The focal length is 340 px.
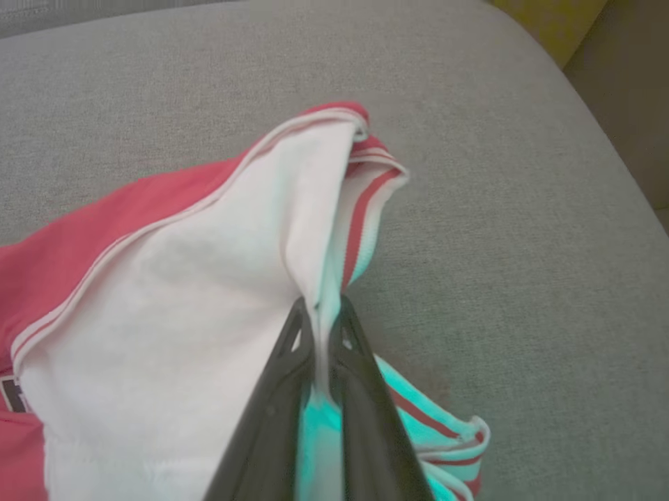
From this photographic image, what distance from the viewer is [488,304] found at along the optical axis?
0.613ft

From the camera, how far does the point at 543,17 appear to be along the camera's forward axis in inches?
18.95

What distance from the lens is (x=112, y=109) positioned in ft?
0.776

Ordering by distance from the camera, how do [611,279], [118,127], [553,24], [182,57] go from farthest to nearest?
[553,24] → [182,57] → [118,127] → [611,279]

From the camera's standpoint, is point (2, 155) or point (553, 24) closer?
point (2, 155)

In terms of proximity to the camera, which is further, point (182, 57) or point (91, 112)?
point (182, 57)

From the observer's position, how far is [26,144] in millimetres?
217

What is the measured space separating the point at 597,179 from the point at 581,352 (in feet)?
0.419

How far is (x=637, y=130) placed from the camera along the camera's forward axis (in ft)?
1.608

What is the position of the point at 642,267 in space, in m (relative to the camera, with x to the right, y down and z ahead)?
(0.185, 0.010, 0.208)

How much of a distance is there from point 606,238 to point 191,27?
1.155 ft

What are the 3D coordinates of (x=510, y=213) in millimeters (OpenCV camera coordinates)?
(107, -23, 217)

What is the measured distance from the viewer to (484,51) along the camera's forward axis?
30.6 cm

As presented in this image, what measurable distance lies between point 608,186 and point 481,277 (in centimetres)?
12.6

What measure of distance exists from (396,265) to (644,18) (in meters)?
0.537

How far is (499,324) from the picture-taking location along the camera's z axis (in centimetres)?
18.2

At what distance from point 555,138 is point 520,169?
4.9cm

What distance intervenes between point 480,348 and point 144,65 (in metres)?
0.307

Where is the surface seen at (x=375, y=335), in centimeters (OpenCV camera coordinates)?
(2.1, 4.4, 17.4)

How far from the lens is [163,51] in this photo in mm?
276

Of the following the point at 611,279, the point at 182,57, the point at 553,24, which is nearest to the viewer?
the point at 611,279

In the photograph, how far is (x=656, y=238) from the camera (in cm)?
22.1

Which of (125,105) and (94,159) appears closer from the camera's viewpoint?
(94,159)
